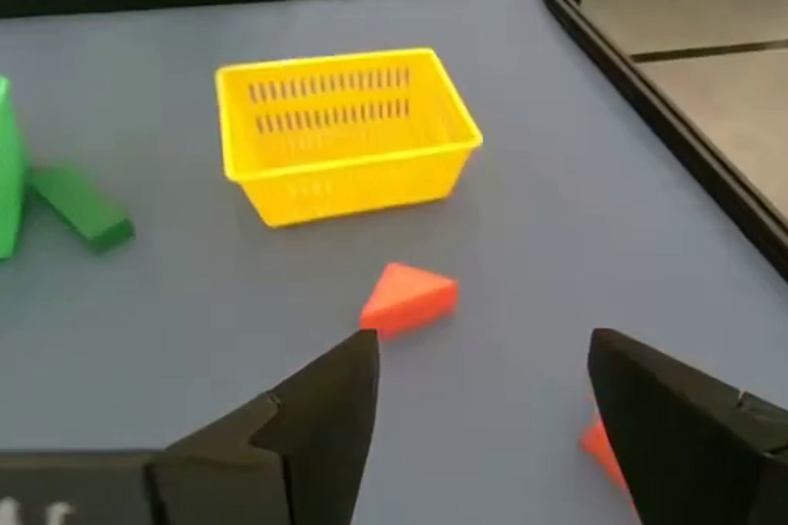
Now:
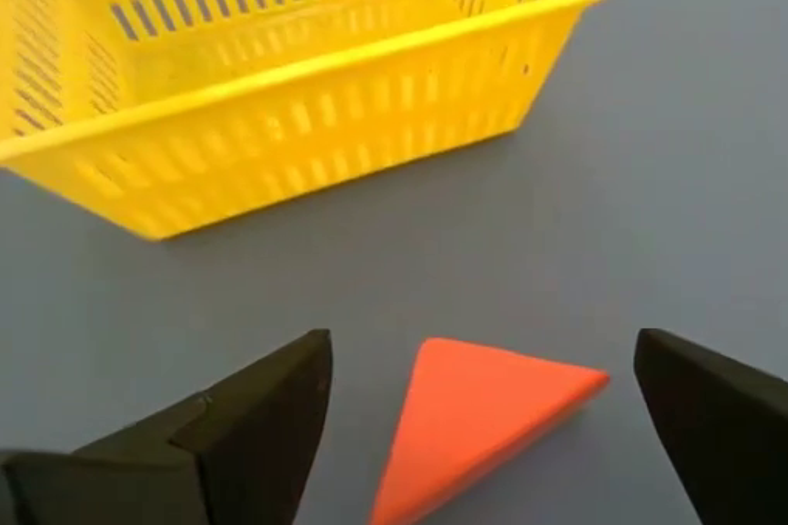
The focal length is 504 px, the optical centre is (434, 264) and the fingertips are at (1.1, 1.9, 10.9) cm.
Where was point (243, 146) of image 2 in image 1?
[314, 193]
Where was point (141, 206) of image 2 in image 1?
[273, 210]
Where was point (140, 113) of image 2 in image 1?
[281, 171]
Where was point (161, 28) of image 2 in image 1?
[272, 130]
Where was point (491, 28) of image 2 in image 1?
[425, 156]
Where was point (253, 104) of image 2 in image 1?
[323, 175]
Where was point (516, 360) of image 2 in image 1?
[423, 273]
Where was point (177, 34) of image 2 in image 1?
[277, 134]
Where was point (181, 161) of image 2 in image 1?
[289, 195]
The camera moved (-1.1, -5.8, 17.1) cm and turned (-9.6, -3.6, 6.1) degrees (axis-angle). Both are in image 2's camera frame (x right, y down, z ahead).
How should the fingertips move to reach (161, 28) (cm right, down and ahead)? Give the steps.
Match in image 1: (272, 130)
Lens distortion: small
Corrected for the turn = (272, 130) rotated by (9.6, 3.6, -6.1) degrees = (280, 56)
Parallax in x = 280 - 161 = 119 px
Pixels from centre = 280 - 434 = -154 px
Depth = (focal length * move right - pixels from centre * move ahead) / parallax = (504 * (-1.1) - (-154) * 17.1) / 119 = (-554.4 - (-2633.4)) / 119 = 2079 / 119 = 17.5 cm
Right of the camera ~ -9.6 cm
Down from the camera ~ -8.3 cm
Offset = (right, down, depth) - fingertips = (-9.6, -8.3, 17.5) - (1.1, 1.9, 10.9) = (-10.7, -10.2, 6.6) cm
If I closed now, would that point be between the fingertips? no
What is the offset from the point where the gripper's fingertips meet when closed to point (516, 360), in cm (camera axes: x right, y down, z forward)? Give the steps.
Match in image 1: (423, 273)
Lens distortion: small
Corrected for the turn = (423, 273) rotated by (9.6, 3.6, -6.1) degrees = (451, 188)
Parallax in y = 188 - 360 = -172 px
Pixels from centre = 188 - 264 = -76 px
Depth = (focal length * move down - pixels from centre * move ahead) / parallax = (504 * (-5.8) - (-76) * 17.1) / (-172) = (-2923.2 - (-1299.6)) / (-172) = -1623.6 / (-172) = 9.4 cm
Right of the camera = (x - centre x) * depth / focal length = (516 - 434) * 9.4 / 504 = 1.5 cm
Down from the camera = (y - centre y) * depth / focal length = (360 - 264) * 9.4 / 504 = 1.8 cm
Offset = (right, down, depth) - fingertips = (1.5, 1.8, 9.4) - (1.1, 1.9, 10.9) = (0.4, -0.1, -1.5) cm
If I closed now, would that point be between the fingertips? yes
